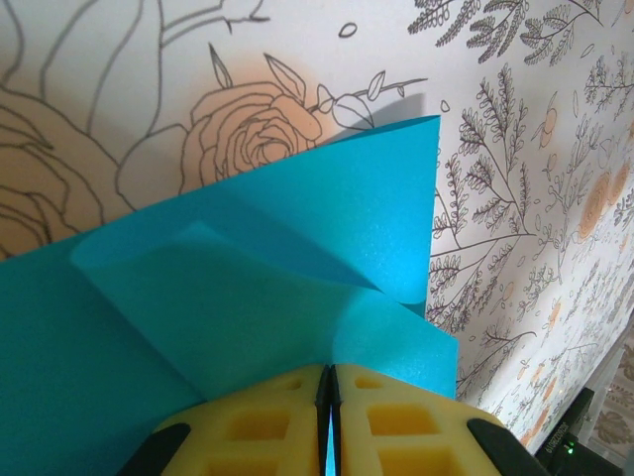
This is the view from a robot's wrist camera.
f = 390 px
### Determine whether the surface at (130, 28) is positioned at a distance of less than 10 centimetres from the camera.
Yep.

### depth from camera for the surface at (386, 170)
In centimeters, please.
Maybe 8 centimetres.

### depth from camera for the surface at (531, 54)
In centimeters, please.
Estimated at 11 centimetres.

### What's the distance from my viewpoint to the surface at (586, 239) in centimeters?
Roughly 23 centimetres from the viewpoint.

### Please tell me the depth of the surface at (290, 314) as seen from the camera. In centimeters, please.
Roughly 8 centimetres from the viewpoint.

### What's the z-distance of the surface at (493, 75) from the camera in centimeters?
Approximately 10 centimetres.

